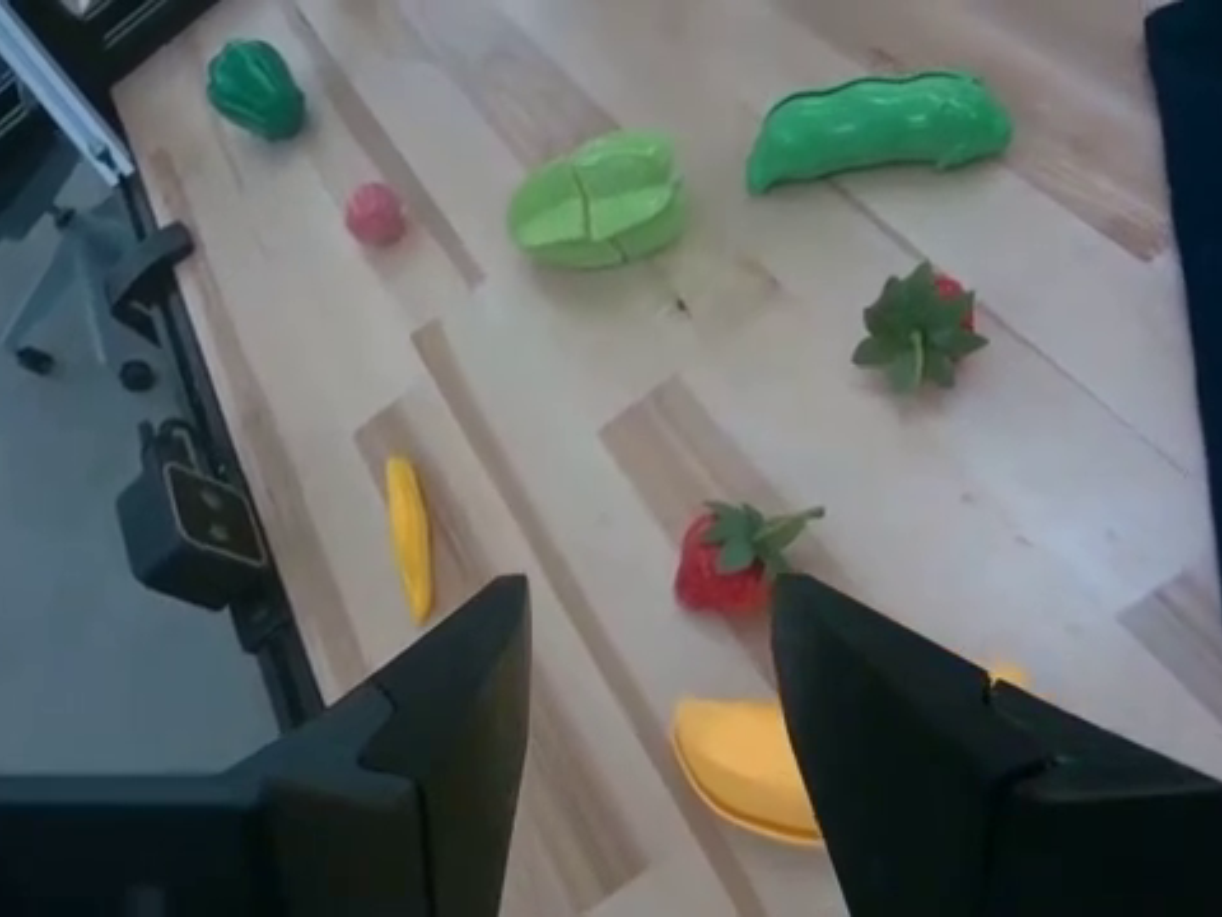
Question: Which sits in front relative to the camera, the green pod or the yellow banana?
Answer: yellow banana

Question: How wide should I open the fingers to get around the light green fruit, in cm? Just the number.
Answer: 4.6

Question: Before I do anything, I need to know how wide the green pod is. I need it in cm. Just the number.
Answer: 3.3

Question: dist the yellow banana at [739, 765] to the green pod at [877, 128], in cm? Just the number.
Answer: 22.7

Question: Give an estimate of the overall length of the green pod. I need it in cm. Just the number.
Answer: 8.7

